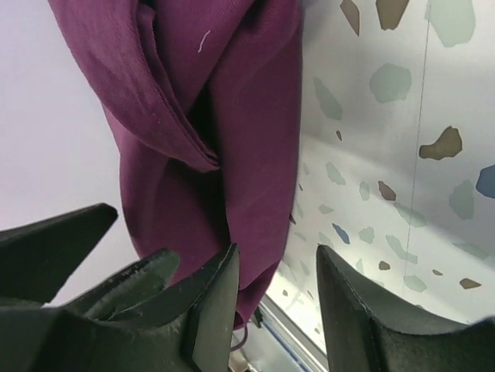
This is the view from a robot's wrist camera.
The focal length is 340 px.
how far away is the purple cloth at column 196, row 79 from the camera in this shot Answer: 4.6 inches.
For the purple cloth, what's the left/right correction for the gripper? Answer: 1.1 inches to the left.
